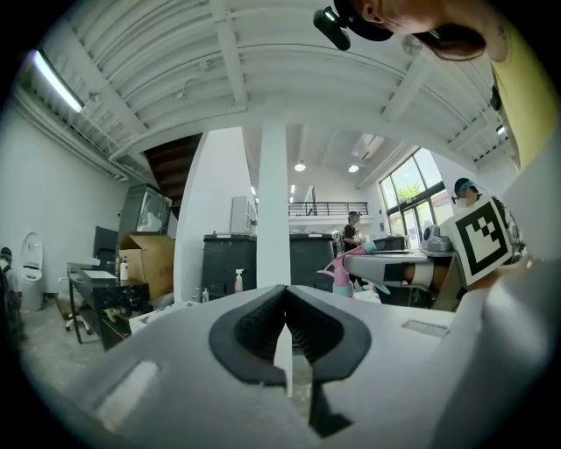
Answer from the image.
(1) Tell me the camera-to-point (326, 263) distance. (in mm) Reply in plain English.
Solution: About 1124 mm.
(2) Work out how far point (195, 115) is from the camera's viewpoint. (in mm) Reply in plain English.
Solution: I'd estimate 1149 mm.
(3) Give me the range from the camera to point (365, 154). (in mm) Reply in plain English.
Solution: 4650 mm.
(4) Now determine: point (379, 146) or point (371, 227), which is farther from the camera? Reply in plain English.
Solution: The more distant is point (371, 227).
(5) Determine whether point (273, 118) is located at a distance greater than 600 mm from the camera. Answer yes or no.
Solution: yes
